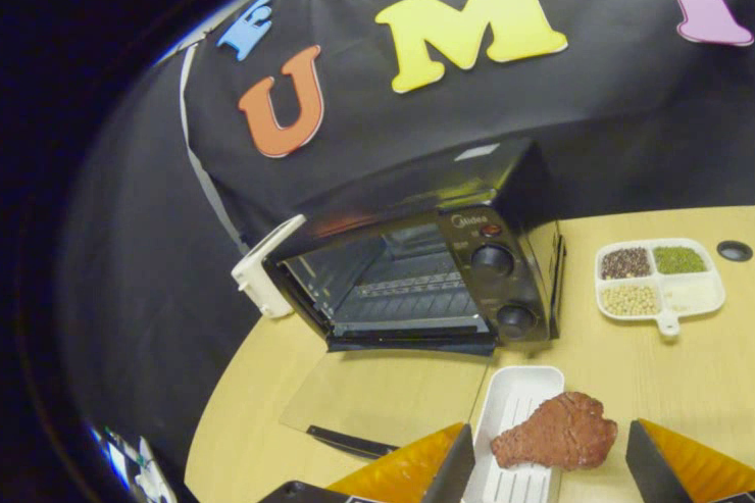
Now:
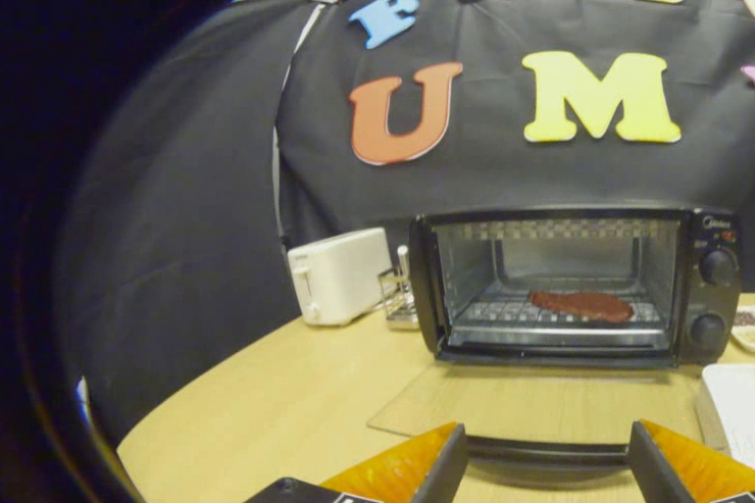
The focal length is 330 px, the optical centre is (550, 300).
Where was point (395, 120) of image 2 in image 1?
[281, 114]
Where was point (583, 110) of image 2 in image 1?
[446, 46]
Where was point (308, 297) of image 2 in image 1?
[259, 301]
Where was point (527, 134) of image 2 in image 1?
[396, 87]
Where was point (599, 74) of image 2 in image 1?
[459, 5]
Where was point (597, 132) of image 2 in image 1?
[467, 63]
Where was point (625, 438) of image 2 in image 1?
[435, 423]
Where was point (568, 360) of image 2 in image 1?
[411, 344]
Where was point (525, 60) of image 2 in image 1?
[379, 18]
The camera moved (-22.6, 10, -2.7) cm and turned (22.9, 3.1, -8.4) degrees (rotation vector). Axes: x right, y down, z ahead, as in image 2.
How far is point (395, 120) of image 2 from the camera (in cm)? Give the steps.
Same point in image 1: (281, 114)
Lens distortion: too large to triangulate
Estimated depth ≈ 60.8 cm
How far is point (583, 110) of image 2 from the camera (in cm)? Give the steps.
Same point in image 1: (446, 46)
Lens distortion: too large to triangulate
Estimated depth ≈ 60.7 cm
